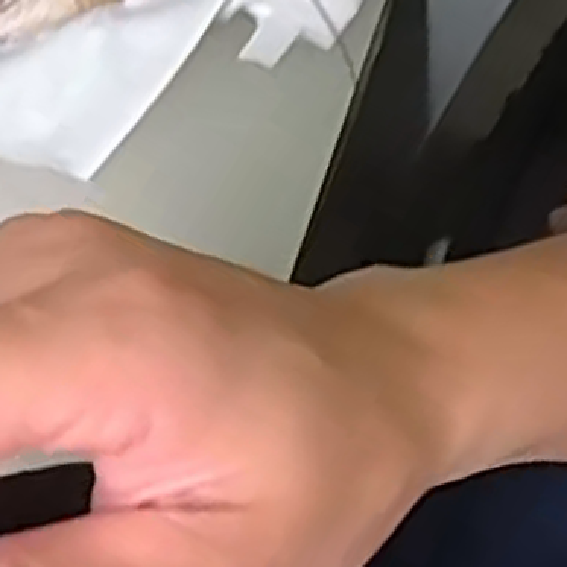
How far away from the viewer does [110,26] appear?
445mm

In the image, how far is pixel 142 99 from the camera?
1.434 feet

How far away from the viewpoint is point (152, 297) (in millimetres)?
182

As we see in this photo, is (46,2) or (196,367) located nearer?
(196,367)

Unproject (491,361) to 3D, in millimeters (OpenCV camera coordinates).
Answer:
(45, 17, 254)

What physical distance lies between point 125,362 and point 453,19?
413 mm

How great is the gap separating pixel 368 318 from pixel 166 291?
0.239ft

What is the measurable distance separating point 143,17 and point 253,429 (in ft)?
0.943

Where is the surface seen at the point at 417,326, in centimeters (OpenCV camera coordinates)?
(2.9, 0.9, 25.3)

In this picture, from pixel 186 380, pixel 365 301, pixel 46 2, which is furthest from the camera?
pixel 46 2

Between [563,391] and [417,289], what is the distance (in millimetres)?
40

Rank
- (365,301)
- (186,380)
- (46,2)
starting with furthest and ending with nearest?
(46,2) > (365,301) > (186,380)

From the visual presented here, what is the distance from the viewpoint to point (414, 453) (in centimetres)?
22.8

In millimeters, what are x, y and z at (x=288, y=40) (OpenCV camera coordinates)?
(1, -93, 446)

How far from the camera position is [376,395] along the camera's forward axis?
220mm

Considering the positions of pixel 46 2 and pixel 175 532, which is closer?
pixel 175 532

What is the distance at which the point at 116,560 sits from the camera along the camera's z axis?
18.9 cm

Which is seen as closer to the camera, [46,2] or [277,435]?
[277,435]

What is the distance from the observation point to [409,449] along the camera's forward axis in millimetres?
227

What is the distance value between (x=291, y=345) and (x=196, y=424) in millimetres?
25

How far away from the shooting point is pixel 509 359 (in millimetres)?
258

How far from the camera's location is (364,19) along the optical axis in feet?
1.483
